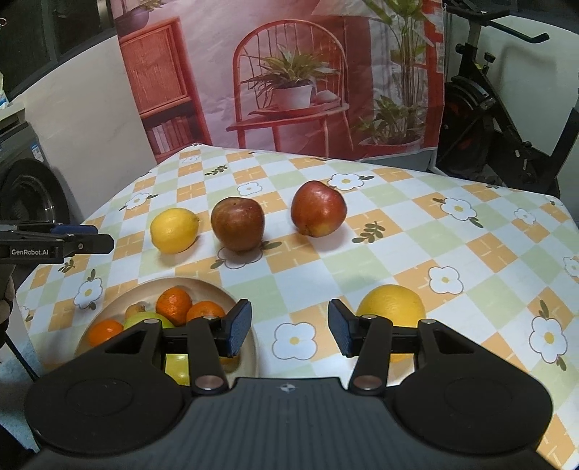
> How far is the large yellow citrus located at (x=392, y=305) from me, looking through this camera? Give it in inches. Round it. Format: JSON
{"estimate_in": 7}
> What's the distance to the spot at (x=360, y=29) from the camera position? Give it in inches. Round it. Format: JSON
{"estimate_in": 29}
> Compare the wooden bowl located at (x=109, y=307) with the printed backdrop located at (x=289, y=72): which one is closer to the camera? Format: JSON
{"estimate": "wooden bowl"}
